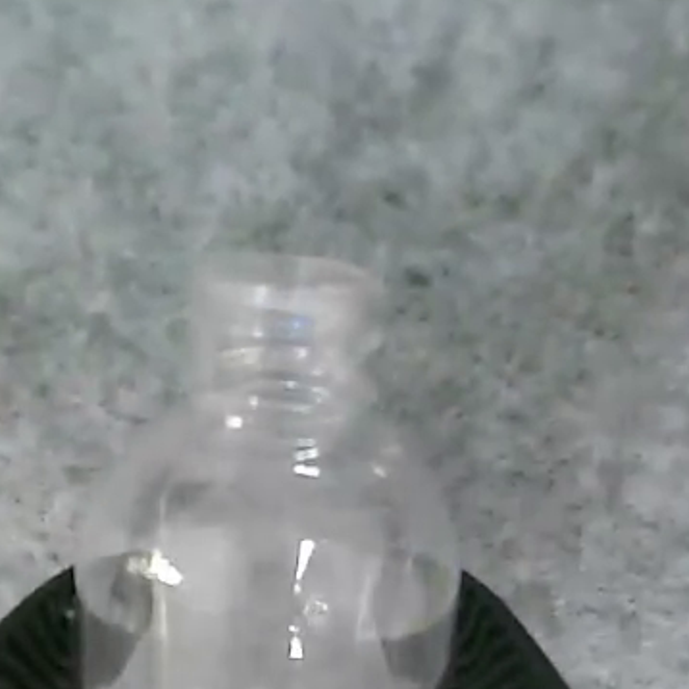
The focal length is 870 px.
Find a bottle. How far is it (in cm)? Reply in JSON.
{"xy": [270, 572], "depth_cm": 11.6}
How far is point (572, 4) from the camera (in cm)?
9.5
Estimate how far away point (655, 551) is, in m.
0.124
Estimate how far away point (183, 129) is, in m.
0.102
